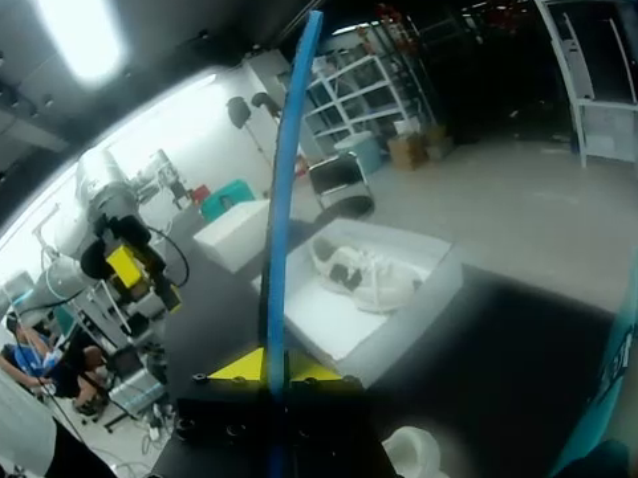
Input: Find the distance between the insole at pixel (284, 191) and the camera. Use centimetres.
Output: 10.1 cm
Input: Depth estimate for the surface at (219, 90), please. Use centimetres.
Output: 399.4 cm
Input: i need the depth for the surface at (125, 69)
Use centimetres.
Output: 296.9 cm
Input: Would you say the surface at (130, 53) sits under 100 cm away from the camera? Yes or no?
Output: no
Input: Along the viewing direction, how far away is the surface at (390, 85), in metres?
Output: 2.782 m
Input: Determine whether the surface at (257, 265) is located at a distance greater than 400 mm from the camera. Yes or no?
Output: yes
